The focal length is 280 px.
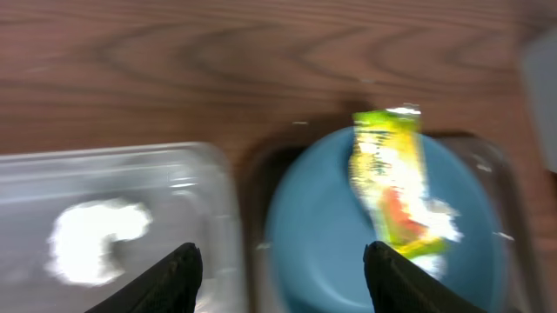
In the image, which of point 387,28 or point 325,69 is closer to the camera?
point 325,69

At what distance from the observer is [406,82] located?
32.6cm

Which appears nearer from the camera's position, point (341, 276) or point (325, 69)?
point (341, 276)

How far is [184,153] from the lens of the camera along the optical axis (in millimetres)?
262

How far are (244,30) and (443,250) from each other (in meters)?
0.297

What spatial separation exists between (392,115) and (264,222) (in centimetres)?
14.7

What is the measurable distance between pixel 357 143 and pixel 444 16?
249 millimetres

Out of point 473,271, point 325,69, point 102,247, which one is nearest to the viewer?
point 102,247

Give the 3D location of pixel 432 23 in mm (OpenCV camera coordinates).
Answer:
(192, -170, 354)

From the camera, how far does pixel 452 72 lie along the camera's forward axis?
0.342m

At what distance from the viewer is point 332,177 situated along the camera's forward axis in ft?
0.914

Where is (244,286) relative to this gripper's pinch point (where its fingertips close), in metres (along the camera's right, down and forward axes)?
(-0.030, 0.078, 0.148)

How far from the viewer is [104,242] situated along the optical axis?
21.0 centimetres

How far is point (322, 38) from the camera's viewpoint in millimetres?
319

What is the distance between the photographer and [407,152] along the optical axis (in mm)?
239

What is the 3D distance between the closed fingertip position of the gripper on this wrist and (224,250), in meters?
0.167

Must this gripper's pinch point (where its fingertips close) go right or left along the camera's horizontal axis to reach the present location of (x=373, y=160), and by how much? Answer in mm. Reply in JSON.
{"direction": "right", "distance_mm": 81}

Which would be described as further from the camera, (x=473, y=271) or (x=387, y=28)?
(x=387, y=28)

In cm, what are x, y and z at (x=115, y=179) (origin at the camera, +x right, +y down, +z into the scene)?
(-14.4, 1.9, 24.5)

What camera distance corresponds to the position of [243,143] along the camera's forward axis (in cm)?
27.6

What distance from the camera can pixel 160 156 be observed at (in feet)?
0.843

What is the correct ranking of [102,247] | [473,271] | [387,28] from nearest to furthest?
1. [102,247]
2. [473,271]
3. [387,28]

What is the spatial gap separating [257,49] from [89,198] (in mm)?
214

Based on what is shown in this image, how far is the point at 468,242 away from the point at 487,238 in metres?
0.015

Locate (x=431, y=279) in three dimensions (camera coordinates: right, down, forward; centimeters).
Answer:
(3.7, 3.0, 6.9)

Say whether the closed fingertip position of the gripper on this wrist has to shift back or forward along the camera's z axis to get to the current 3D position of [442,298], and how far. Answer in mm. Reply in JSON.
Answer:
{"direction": "back", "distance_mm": 35}
